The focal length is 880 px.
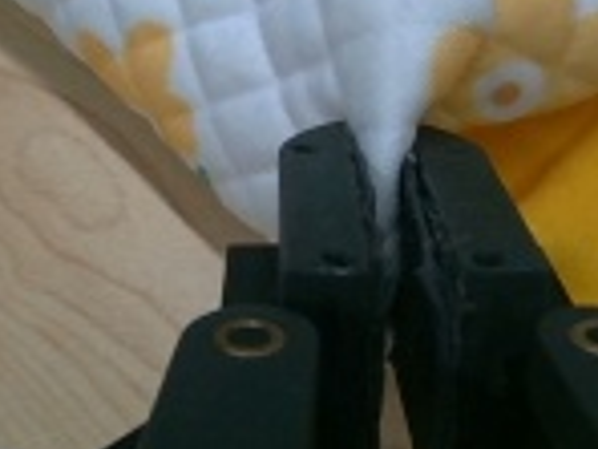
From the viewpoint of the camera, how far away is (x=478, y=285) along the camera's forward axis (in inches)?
2.90

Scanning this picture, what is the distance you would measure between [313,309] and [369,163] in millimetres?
25

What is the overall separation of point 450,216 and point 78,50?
7.7cm

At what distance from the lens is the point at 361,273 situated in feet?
0.24

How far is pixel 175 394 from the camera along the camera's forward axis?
0.06 meters

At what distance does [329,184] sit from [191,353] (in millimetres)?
25

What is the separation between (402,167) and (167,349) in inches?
2.19

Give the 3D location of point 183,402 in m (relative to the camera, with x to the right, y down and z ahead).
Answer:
(-0.008, 0.012, 0.063)

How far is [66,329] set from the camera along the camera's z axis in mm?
138

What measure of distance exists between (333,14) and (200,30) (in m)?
0.02

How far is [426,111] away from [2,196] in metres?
0.09

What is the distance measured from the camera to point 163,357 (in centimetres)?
13.3

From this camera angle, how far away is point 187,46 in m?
0.11

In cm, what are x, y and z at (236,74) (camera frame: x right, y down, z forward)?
(-0.8, -1.8, 10.7)

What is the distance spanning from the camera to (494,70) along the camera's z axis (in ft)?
0.32

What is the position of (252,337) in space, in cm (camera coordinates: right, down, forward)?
(-0.4, 0.9, 7.2)

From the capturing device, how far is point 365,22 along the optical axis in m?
0.09

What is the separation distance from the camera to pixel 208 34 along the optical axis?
4.30 inches
